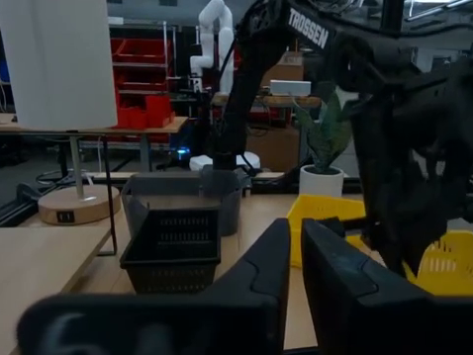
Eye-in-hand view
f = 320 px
Does the yellow basket near (453, 262) come before or after the image centre in a right-to-left scan? Answer: before
If the yellow basket near (453, 262) were pushed to the right in the image, would it end up nearer the photo's centre? Answer: no
